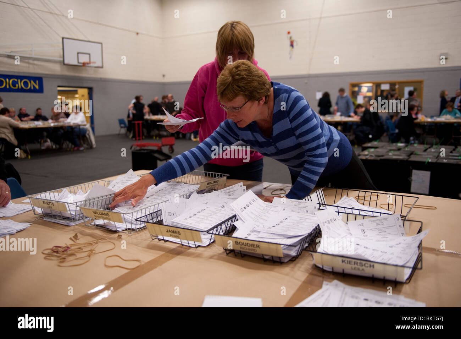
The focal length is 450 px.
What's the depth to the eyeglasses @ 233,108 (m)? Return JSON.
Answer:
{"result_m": 1.72}
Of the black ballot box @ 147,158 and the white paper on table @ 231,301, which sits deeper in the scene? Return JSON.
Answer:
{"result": "black ballot box"}
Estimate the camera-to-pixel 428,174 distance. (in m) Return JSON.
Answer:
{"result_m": 3.65}
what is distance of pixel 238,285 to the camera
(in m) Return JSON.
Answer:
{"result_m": 1.28}
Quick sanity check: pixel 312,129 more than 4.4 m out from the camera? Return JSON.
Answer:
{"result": false}
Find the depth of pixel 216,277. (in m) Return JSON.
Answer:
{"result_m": 1.32}
